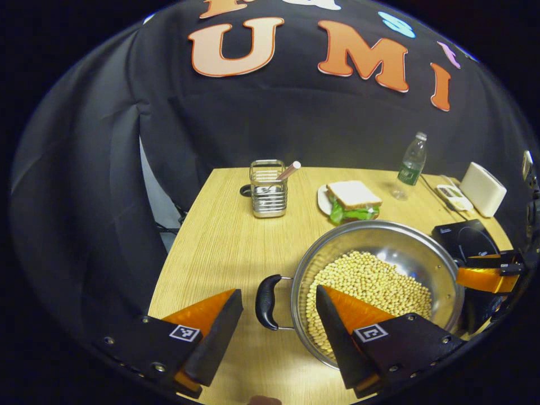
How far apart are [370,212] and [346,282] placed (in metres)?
0.18

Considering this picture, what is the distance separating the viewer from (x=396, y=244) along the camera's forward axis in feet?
0.76

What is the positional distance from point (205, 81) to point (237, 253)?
0.50m

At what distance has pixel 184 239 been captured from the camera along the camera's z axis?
29.2 cm

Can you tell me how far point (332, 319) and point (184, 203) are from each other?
61.4cm

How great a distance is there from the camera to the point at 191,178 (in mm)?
547

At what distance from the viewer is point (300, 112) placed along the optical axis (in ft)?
1.42

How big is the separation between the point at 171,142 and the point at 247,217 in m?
0.38

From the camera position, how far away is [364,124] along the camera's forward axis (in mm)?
453

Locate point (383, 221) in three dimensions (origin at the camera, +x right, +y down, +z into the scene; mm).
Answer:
(176, 34, 235)

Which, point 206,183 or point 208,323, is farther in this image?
point 206,183

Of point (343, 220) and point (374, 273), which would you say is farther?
point (343, 220)

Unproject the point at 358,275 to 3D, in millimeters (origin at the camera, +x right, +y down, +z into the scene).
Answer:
(132, 125, 222)

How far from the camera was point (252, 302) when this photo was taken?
205mm

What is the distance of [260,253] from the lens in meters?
0.28

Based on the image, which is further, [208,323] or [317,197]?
[317,197]

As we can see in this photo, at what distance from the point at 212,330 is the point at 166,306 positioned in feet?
0.59

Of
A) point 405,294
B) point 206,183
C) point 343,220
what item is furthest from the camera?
point 206,183

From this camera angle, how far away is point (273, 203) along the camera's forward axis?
0.34m

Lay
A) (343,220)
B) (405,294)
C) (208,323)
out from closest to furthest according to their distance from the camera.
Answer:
(208,323), (405,294), (343,220)

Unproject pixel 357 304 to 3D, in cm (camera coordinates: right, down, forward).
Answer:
(6.3, 8.4, 9.8)

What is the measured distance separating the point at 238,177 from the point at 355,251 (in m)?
0.36

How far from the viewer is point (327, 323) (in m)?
0.09
